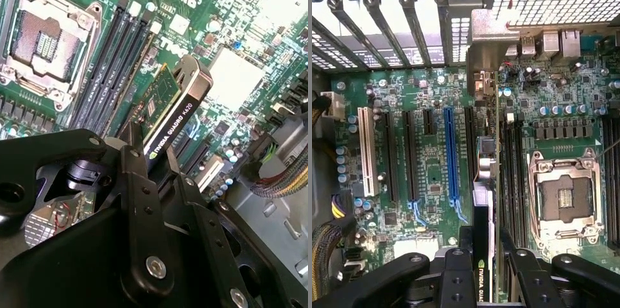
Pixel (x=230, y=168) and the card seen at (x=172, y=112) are 171 mm apart.
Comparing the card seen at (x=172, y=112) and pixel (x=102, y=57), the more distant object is pixel (x=102, y=57).
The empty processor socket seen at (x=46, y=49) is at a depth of 214 mm.
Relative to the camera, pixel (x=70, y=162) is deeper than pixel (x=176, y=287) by 25 mm.
